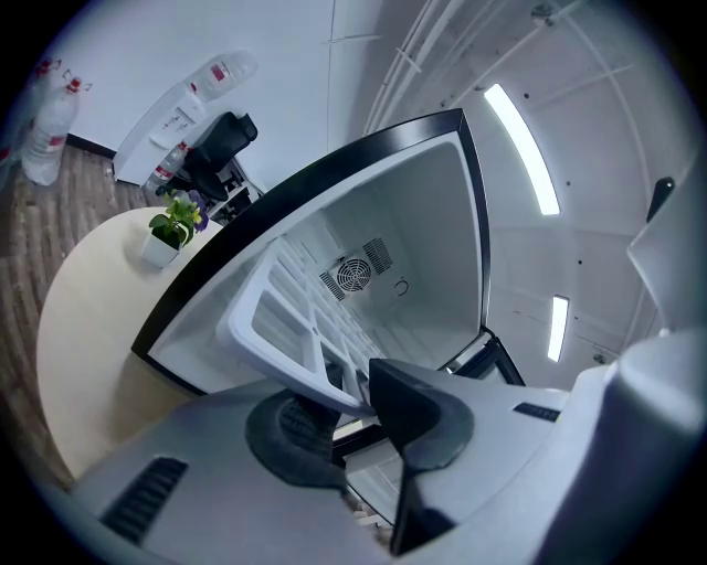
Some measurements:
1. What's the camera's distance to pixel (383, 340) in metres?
The camera is separated from pixel (383, 340) by 0.420 meters.
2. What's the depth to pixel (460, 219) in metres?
Looking through the camera, pixel (460, 219) is about 0.183 meters away.
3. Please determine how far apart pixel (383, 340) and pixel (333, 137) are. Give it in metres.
The real-world distance between pixel (383, 340) and pixel (333, 137) is approximately 3.597 meters.
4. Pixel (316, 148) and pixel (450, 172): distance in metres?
Pixel (316, 148) and pixel (450, 172) are 3.476 meters apart.
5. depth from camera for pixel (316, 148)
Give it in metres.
The camera sees pixel (316, 148) at a depth of 2.576 meters.
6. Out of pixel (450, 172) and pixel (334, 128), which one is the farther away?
Looking at pixel (450, 172) and pixel (334, 128), the one further back is pixel (334, 128).
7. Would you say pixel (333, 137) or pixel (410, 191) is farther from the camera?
Between pixel (410, 191) and pixel (333, 137), the one that lies farther from the camera is pixel (333, 137).
